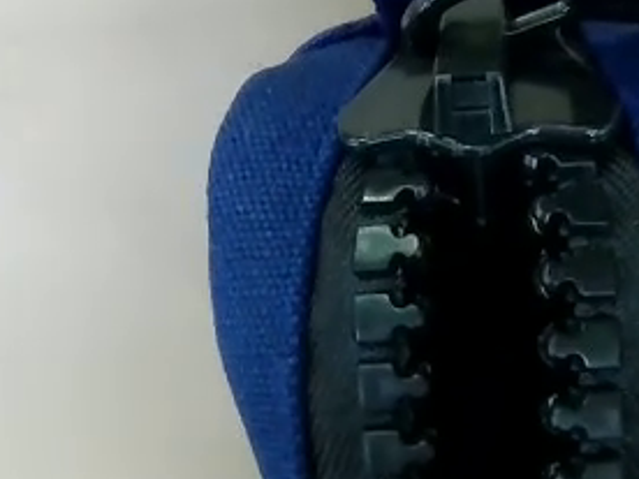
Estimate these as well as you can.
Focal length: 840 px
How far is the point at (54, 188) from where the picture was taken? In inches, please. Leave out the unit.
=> 8.2
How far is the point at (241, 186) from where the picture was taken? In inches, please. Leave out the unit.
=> 4.1
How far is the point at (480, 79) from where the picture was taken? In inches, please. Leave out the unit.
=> 3.9
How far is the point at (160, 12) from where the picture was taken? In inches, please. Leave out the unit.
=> 7.6
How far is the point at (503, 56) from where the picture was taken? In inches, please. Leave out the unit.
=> 4.0
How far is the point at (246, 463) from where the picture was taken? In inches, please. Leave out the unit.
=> 8.3
